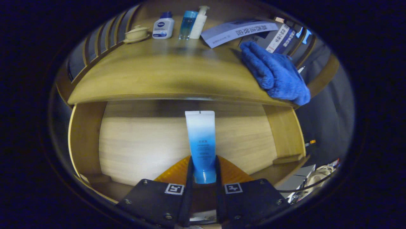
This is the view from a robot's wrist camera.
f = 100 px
Could you tell me how far apart the wooden countertop near [165, 76] and the blue fluffy cloth near [276, 75] really are, in cm? 17.8
Can you tell how far the blue fluffy cloth near [276, 75] is from the camera, in cm? 13.1
What is the distance between the camera and the open drawer near [139, 143], in cm? 16.9
Now find how far the open drawer near [139, 143] is from the spot at [286, 93]. (Unit: cm) 29.9
